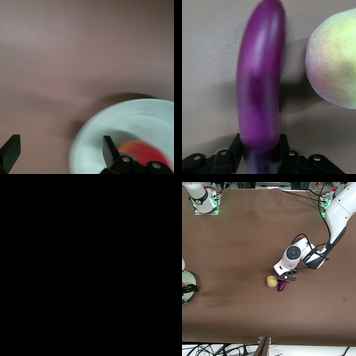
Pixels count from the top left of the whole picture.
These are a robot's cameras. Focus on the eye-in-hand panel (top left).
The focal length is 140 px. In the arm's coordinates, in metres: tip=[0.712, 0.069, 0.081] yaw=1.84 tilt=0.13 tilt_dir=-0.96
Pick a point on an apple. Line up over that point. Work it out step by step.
Apple: pixel (141, 152)
Where the gripper would land: (71, 114)
Offset right in the image ≈ 0.109 m
Offset up in the image ≈ -0.045 m
Image right, in the arm's axes = (cos(yaw), sin(yaw)) = (cos(1.84), sin(1.84)) = (-0.266, 0.964)
Image up, in the arm's axes = (-sin(yaw), cos(yaw)) = (-0.964, -0.266)
Move = offset right · image right + offset up · image up = 0.109 · (-0.266, 0.964) + (-0.045) · (-0.964, -0.266) = (0.014, 0.117) m
Goal = tip + move = (0.712, 0.069) + (0.014, 0.117) = (0.726, 0.186) m
Distance to move = √(0.014² + 0.117²) = 0.118 m
Lined up already (within 0.02 m)? 0.118 ≥ 0.02, so no
